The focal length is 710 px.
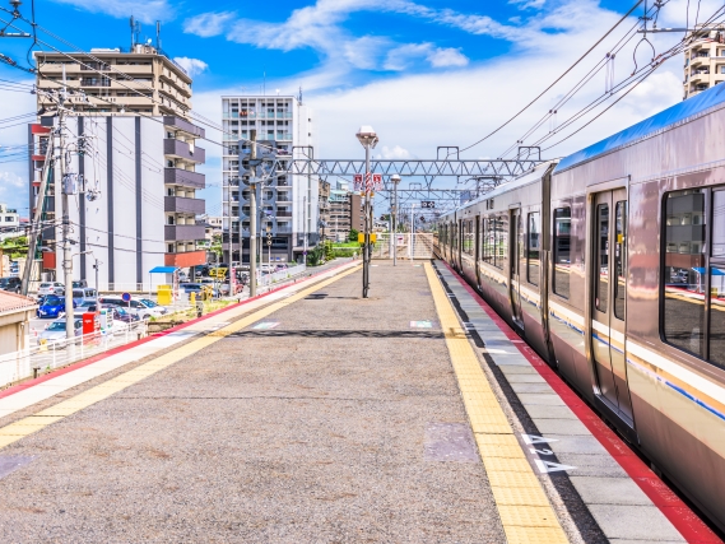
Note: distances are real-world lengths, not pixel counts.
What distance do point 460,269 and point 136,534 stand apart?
1122 inches

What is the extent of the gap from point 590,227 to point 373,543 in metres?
5.01

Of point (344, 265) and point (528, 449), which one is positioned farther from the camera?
point (344, 265)

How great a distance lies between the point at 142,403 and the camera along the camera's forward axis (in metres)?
8.61

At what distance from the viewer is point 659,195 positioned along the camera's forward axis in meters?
5.82

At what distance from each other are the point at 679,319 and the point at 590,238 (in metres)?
3.14

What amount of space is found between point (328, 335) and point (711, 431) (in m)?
9.77

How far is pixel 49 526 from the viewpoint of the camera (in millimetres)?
5049

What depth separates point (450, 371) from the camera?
10.4m

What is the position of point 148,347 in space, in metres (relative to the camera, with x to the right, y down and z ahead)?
(-3.85, 1.35, 12.81)

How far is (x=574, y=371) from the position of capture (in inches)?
359

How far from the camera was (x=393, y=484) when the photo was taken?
19.2 feet

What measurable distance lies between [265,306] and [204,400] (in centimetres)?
1099

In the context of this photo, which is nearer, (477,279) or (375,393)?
(375,393)

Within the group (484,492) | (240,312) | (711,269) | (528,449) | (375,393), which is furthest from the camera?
(240,312)

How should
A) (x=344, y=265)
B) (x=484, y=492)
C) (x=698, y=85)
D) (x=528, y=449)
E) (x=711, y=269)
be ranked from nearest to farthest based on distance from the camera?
(x=711, y=269), (x=484, y=492), (x=528, y=449), (x=344, y=265), (x=698, y=85)

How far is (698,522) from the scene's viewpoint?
5.03 meters

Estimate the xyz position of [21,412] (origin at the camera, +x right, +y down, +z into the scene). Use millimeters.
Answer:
(-3926, 1611, 8191)

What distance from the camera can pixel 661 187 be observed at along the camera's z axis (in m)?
5.76

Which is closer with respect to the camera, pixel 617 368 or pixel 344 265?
pixel 617 368

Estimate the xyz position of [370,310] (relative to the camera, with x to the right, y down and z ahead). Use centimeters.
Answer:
(20, 98, 1833)

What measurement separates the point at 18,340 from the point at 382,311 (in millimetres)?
11028

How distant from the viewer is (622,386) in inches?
273
